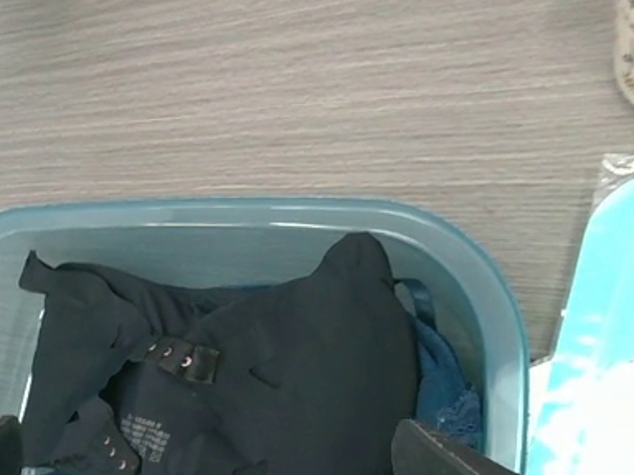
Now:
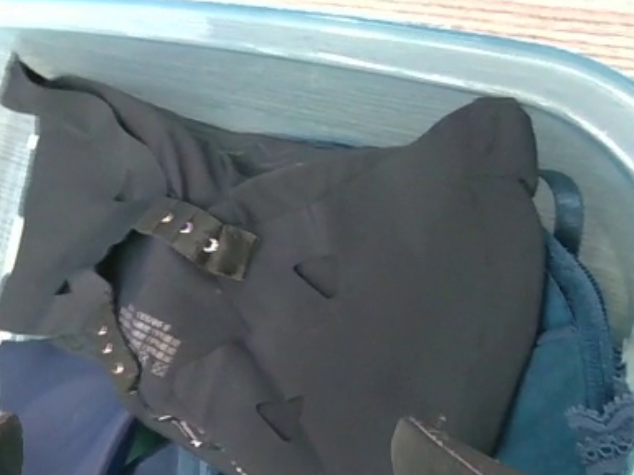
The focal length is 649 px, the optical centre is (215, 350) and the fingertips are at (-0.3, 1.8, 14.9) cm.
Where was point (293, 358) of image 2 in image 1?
[255, 434]
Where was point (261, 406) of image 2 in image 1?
[236, 472]
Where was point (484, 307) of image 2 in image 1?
[379, 369]
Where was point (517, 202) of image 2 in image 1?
[385, 296]
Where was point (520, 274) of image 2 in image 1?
[399, 345]
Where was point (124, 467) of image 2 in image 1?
out of view
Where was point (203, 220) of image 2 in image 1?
[180, 345]
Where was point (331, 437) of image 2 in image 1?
out of view
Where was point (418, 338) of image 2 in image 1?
[340, 401]
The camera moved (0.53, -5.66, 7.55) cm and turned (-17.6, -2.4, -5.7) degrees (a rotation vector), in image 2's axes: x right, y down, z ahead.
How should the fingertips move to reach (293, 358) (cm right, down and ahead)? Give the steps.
Same point in image 1: (255, 434)
Lens distortion: small
Corrected for the turn = (255, 434) rotated by (17.6, 2.4, 5.7) degrees = (284, 238)
Disparity in y = 238 - 358 = -120 px
Pixels from centre = 238 - 350 = -112 px
Depth = (focal length * move down - pixels from centre * move ahead) / disparity = (649 * (-5.66) - (-112) * 7.55) / (-120) = (-3673.34 - (-845.6)) / (-120) = -2827.74 / (-120) = 23.6 cm
Right of the camera = (x - centre x) * depth / focal length = (293 - 215) * 23.6 / 649 = 2.8 cm
Down from the camera = (y - centre y) * depth / focal length = (358 - 350) * 23.6 / 649 = 0.3 cm
From the fingertips = (right, down, depth) - fingertips = (2.8, 0.3, 23.6) - (-0.3, 1.8, 14.9) = (3.1, -1.5, 8.7) cm
Between the fingers? no
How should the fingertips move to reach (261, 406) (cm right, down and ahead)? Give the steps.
Same point in image 1: (236, 472)
Lens distortion: small
Corrected for the turn = (236, 472) rotated by (17.6, 2.4, 5.7) degrees = (261, 274)
Disparity in y = 274 - 406 = -132 px
Pixels from centre = 274 - 350 = -76 px
Depth = (focal length * move down - pixels from centre * move ahead) / disparity = (649 * (-5.66) - (-76) * 7.55) / (-132) = (-3673.34 - (-573.8)) / (-132) = -3099.54 / (-132) = 23.5 cm
Right of the camera = (x - centre x) * depth / focal length = (261 - 215) * 23.5 / 649 = 1.7 cm
Down from the camera = (y - centre y) * depth / focal length = (406 - 350) * 23.5 / 649 = 2.0 cm
From the fingertips = (right, down, depth) - fingertips = (1.7, 2.0, 23.5) - (-0.3, 1.8, 14.9) = (2.0, 0.2, 8.6) cm
Between the fingers? no
